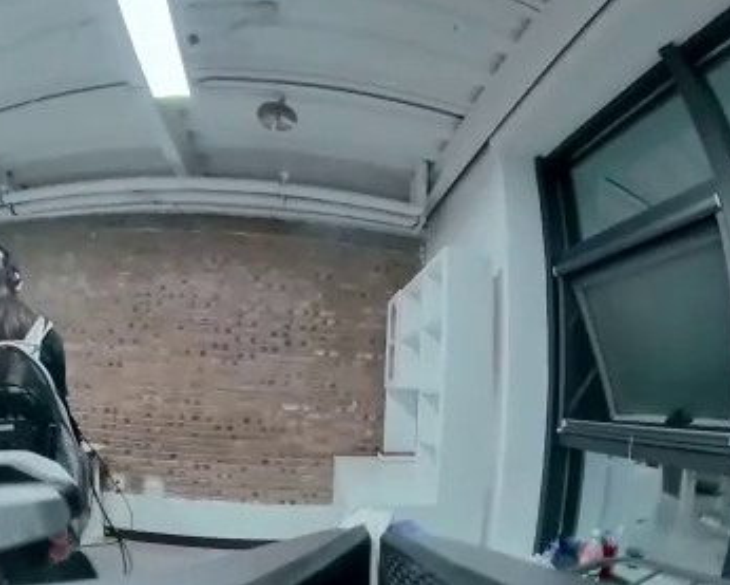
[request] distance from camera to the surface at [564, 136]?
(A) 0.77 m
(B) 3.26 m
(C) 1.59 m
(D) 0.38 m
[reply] (C) 1.59 m
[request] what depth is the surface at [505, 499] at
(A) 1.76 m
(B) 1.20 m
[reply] (B) 1.20 m
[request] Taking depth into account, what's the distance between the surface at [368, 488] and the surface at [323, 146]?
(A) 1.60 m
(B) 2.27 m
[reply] (B) 2.27 m
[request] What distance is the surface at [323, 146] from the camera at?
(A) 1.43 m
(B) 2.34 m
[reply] (B) 2.34 m
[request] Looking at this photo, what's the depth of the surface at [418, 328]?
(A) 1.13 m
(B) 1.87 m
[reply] (B) 1.87 m
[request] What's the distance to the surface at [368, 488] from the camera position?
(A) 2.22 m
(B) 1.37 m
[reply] (B) 1.37 m
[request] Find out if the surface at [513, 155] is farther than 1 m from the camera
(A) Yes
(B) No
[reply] (A) Yes
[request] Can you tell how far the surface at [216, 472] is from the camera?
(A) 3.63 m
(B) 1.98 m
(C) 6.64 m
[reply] (B) 1.98 m
